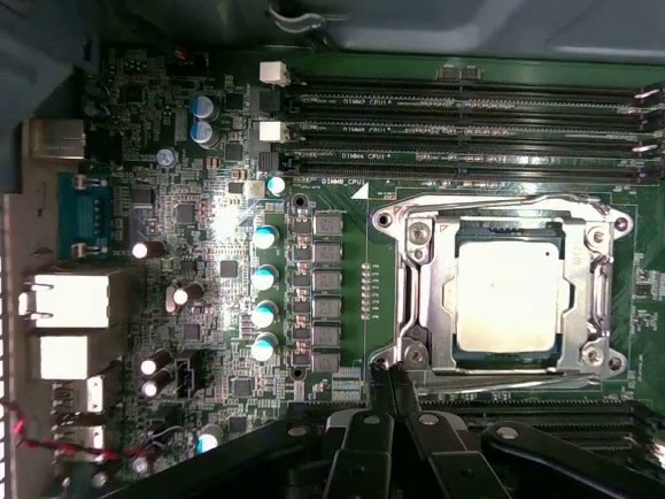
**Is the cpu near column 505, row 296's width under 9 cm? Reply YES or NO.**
YES.

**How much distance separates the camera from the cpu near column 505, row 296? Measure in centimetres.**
17.3

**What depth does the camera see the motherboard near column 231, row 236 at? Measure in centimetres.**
17.5

